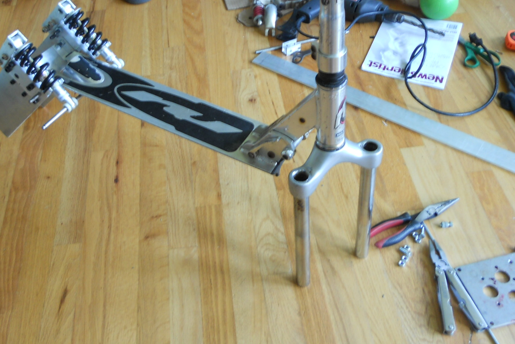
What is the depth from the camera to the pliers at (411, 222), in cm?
111.7
